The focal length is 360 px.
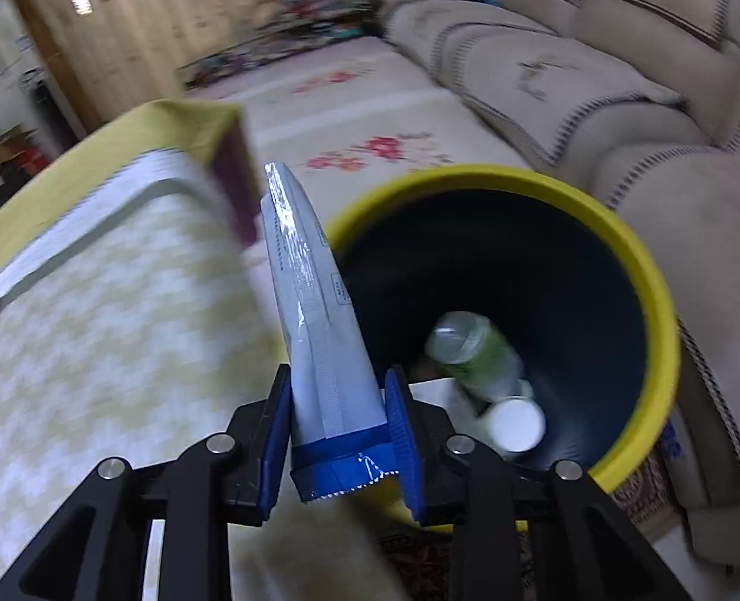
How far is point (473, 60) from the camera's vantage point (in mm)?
963

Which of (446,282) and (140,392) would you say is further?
(446,282)

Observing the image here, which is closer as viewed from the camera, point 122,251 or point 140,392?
point 140,392

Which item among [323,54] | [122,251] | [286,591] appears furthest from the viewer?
[323,54]

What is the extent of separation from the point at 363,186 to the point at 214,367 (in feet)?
3.051

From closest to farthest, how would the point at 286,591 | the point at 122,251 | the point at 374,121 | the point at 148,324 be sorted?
the point at 286,591, the point at 148,324, the point at 122,251, the point at 374,121

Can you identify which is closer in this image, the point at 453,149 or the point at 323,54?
the point at 453,149

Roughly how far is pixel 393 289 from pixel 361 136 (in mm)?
1033

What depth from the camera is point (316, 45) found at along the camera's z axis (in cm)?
185.2

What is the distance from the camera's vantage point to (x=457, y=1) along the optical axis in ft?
4.128

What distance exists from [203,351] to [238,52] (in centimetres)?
253.6

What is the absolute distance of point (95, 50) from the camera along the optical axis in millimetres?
1563

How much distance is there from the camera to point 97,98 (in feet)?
6.031

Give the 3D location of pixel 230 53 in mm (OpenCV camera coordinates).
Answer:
(-907, -1662, 1891)

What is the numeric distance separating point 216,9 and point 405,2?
1485 millimetres

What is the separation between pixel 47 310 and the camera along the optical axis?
0.584 ft

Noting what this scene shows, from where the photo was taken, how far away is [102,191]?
0.779 feet

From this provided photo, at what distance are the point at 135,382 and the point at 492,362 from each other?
25.8 cm

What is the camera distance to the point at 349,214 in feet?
0.790

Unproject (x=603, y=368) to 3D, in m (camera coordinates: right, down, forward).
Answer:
(0.167, 0.049, 0.216)

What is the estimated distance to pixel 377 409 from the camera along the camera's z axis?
0.103m

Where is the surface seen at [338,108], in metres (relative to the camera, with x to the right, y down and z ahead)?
(-0.114, -0.771, 1.312)

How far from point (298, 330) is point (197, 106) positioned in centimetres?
37.8
